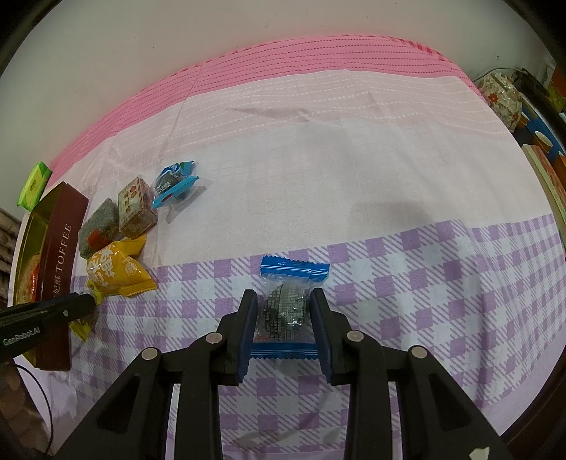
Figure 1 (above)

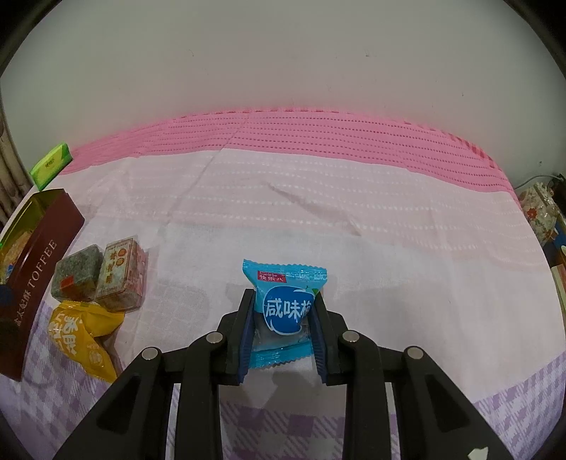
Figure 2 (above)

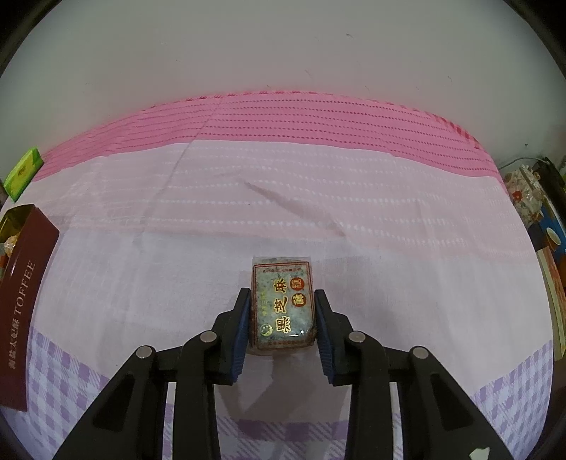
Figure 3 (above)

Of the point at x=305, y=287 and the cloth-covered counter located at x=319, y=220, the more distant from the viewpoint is the cloth-covered counter located at x=319, y=220.
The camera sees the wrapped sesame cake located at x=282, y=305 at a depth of 103 mm.
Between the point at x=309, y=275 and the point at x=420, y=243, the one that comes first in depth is the point at x=309, y=275.
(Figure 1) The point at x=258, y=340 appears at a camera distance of 107 mm.
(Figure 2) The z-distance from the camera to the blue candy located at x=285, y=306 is 101 mm.
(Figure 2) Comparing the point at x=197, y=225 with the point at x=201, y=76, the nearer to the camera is the point at x=197, y=225.
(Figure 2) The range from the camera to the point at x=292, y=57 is 245 mm.
